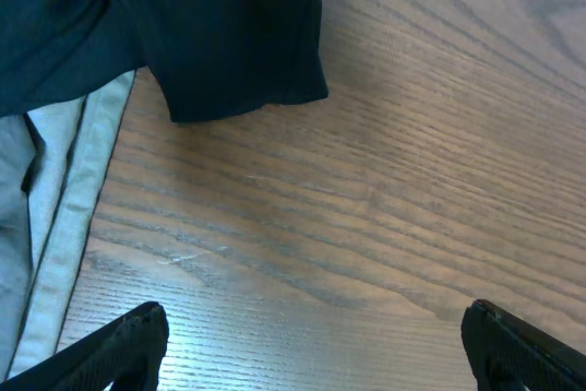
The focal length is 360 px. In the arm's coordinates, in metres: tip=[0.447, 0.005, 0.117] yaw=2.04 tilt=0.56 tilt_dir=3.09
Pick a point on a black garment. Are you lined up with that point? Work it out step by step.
Black garment: at (228, 48)
Where the gripper would land: (253, 254)
Offset right in the image ≈ -0.019 m
Offset up in the image ≈ 0.111 m
Image right, in the arm's axes = (cos(yaw), sin(yaw)) = (cos(2.04), sin(2.04)) = (-0.452, 0.892)
Image up, in the arm's axes = (-sin(yaw), cos(yaw)) = (-0.892, -0.452)
Move = offset right × image right + offset up × image up = -0.019 × (-0.452, 0.892) + 0.111 × (-0.892, -0.452) = (-0.090, -0.067) m
Target = tip + move = (0.447, 0.005) + (-0.090, -0.067) = (0.357, -0.062) m
Length of the move = √((-0.090)² + (-0.067)²) = 0.112 m
Lined up (within 0.02 m)? 0.112 ≥ 0.02, so no
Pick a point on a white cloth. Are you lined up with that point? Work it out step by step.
White cloth: at (70, 185)
Where the gripper would land: (253, 254)
Offset right in the image ≈ -0.095 m
Offset up in the image ≈ 0.039 m
Image right, in the arm's axes = (cos(yaw), sin(yaw)) = (cos(2.04), sin(2.04)) = (-0.452, 0.892)
Image up, in the arm's axes = (-sin(yaw), cos(yaw)) = (-0.892, -0.452)
Move = offset right × image right + offset up × image up = -0.095 × (-0.452, 0.892) + 0.039 × (-0.892, -0.452) = (0.008, -0.102) m
Target = tip + move = (0.447, 0.005) + (0.008, -0.102) = (0.455, -0.097) m
Length of the move = √(0.008² + (-0.102)²) = 0.102 m
Lined up (within 0.02 m)? 0.102 ≥ 0.02, so no
